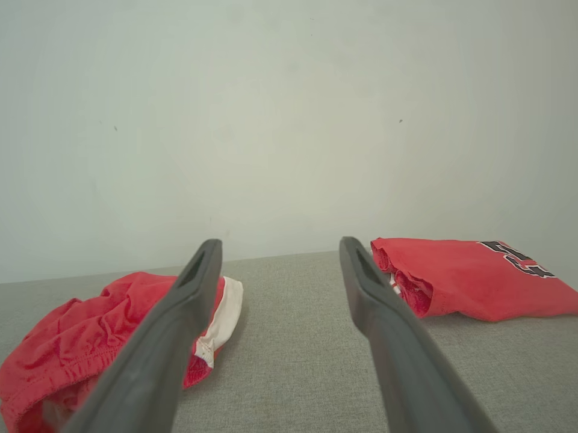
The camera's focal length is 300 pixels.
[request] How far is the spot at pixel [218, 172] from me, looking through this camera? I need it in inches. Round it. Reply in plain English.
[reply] The range from the camera to the spot at pixel [218, 172] is 25 inches.
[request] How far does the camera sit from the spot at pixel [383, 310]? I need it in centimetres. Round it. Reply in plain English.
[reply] The estimated depth of the spot at pixel [383, 310] from the camera is 8 centimetres.
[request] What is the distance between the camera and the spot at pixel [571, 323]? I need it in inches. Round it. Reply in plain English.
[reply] In this image, the depth of the spot at pixel [571, 323] is roughly 11 inches.
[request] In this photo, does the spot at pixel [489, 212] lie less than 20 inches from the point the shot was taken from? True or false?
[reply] false
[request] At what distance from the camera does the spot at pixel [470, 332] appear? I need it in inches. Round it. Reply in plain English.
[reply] The depth of the spot at pixel [470, 332] is 11 inches.
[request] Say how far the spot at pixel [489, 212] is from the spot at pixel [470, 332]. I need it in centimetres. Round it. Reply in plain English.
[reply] A string stretched from the spot at pixel [489, 212] to the spot at pixel [470, 332] would measure 47 centimetres.
